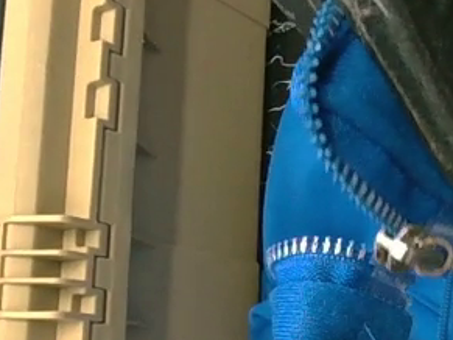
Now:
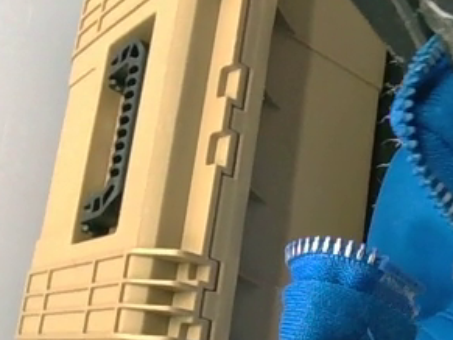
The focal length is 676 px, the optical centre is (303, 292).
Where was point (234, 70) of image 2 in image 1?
[108, 11]
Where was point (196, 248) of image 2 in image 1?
[83, 212]
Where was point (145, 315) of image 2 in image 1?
[31, 290]
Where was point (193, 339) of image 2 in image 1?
[88, 311]
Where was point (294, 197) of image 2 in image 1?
[185, 148]
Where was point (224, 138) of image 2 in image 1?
[104, 87]
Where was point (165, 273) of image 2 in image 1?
[50, 242]
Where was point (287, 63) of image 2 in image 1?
[166, 0]
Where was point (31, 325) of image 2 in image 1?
out of view
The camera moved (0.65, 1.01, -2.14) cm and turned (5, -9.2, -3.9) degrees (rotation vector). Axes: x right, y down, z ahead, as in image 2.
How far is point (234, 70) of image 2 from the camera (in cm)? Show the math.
Match in image 1: (108, 11)
Lens distortion: small
With the camera's turn undone = (108, 11) rotated by (-5, 9.2, 3.9) degrees = (242, 77)
Shift in x = 242 − 234 = 8 px, too small to triangulate
Depth by eye ≈ 46.2 cm
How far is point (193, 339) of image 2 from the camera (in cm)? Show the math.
Match in image 1: (88, 311)
Lens distortion: small
With the camera's turn undone = (88, 311) rotated by (-5, 9.2, 3.9) degrees = (199, 358)
Shift in y = 358 − 339 = 19 px
Pixels from centre = 358 − 292 = 66 px
Depth = (focal length × move down − pixels from centre × move ahead) / shift = (676 × 1.01 − 66 × (-2.14)) / 19 = (682.76 − (-141.24)) / 19 = 824 / 19 = 43.4 cm
